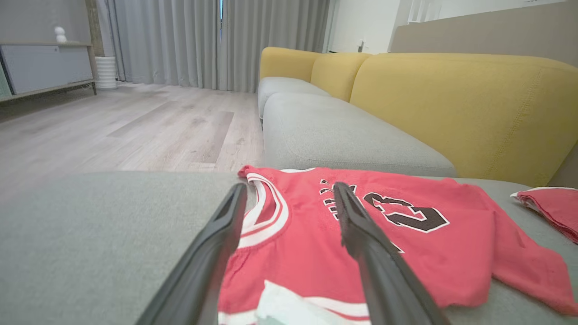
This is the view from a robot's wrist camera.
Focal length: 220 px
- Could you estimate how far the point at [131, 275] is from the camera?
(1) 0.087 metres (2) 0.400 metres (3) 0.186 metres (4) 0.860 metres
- 3
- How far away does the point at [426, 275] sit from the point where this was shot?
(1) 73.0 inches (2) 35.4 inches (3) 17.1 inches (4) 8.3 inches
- 4
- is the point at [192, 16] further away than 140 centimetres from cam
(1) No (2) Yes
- 2
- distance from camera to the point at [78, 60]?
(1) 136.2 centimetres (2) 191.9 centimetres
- 2
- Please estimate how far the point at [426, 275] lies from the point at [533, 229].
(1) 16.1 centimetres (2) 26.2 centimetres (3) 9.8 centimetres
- 2
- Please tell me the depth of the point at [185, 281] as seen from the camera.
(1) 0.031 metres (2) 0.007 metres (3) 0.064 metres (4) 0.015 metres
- 3
